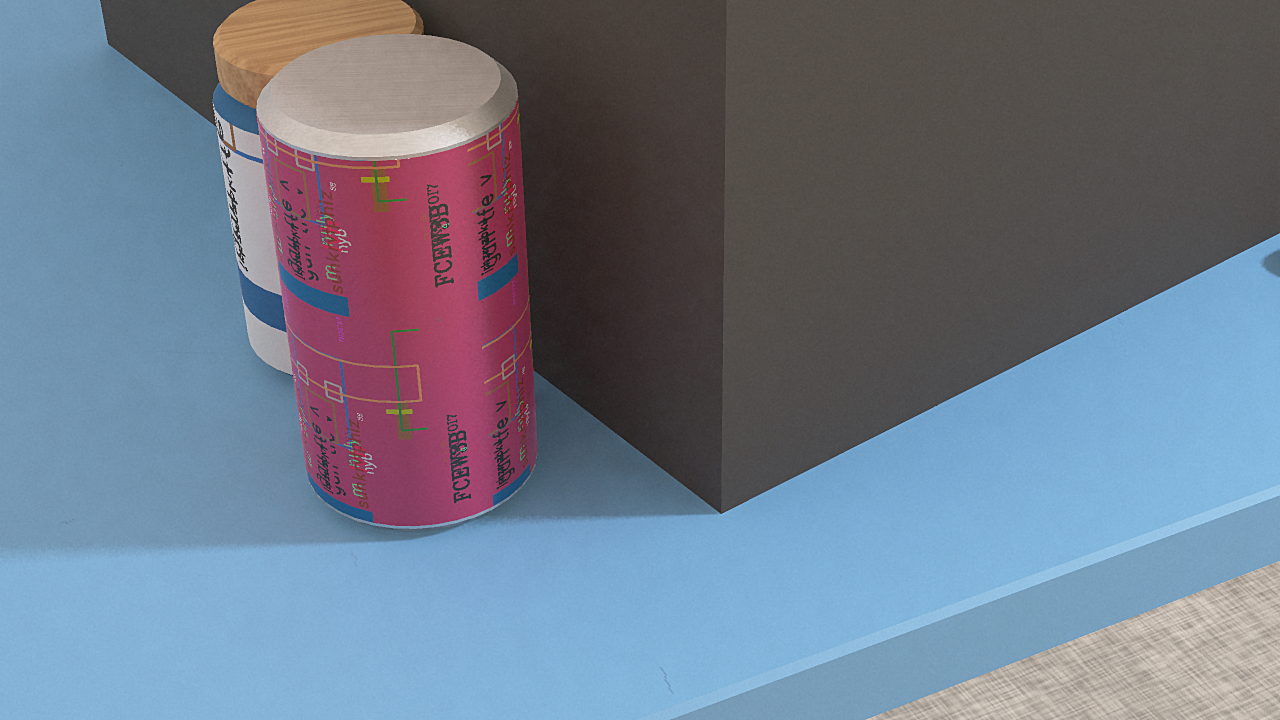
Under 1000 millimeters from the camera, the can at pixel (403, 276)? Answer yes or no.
Yes
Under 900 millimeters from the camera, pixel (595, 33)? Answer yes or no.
Yes
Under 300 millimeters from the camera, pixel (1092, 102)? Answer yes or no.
No
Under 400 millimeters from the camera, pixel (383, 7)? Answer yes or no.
No
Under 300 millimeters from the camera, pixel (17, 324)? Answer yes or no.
No
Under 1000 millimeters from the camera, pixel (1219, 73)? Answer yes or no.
Yes
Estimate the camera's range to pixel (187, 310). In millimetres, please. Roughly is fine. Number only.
630
